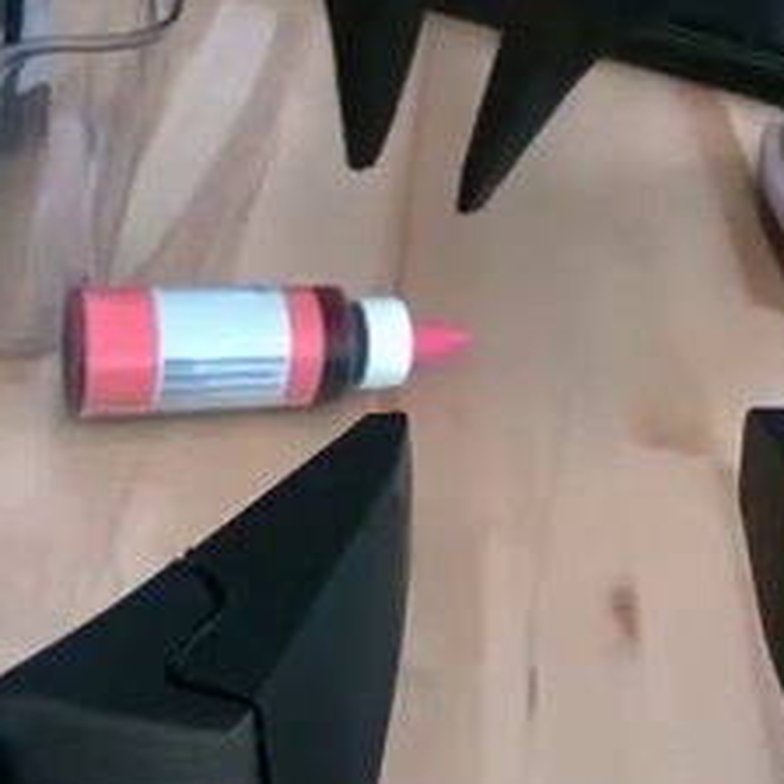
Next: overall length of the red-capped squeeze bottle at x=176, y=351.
11.5 cm.
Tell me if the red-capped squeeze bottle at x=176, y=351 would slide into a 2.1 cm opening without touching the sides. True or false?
False.
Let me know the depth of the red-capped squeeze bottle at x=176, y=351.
30.9 cm.
